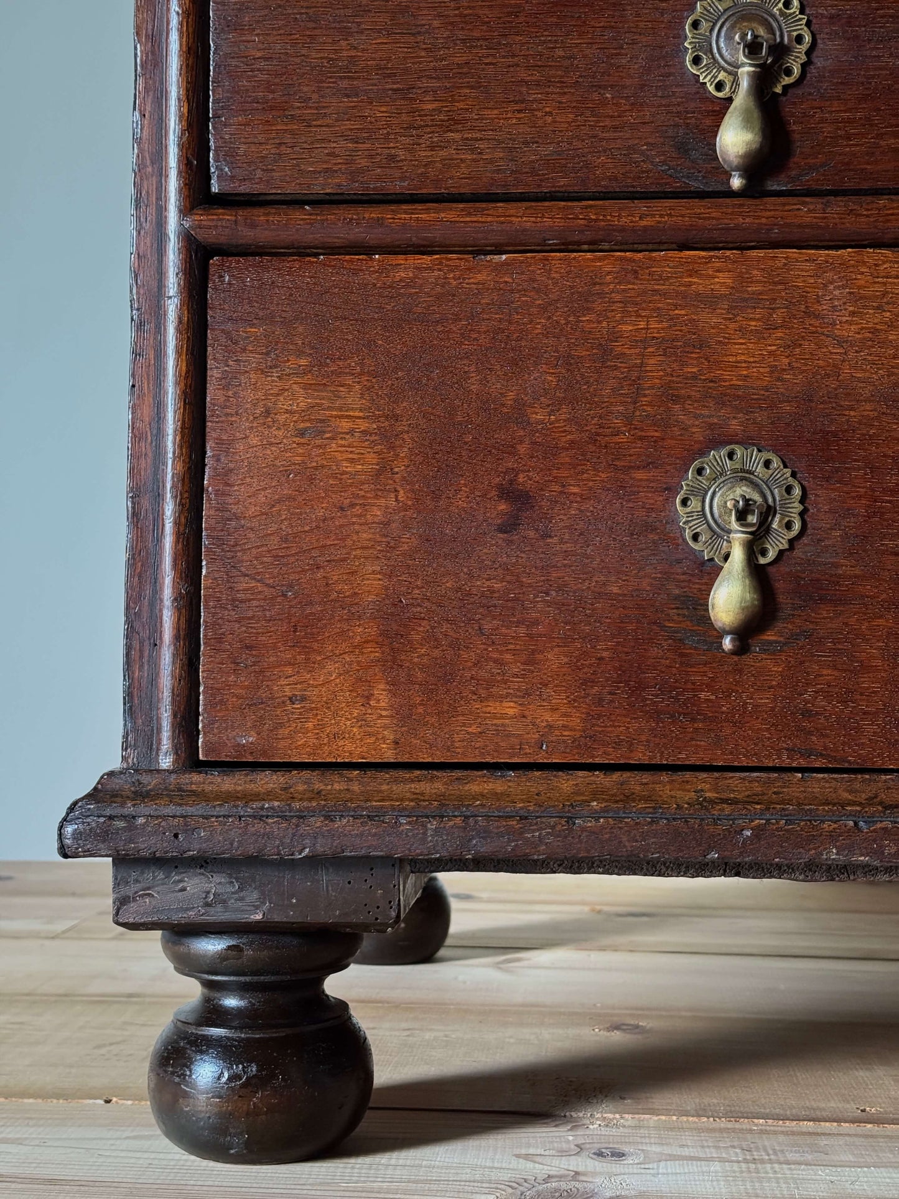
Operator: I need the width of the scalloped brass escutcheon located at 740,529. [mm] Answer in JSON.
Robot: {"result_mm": 46}
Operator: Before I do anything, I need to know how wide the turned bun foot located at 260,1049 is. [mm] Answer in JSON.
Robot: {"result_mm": 91}
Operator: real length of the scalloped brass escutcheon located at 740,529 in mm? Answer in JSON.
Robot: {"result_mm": 81}
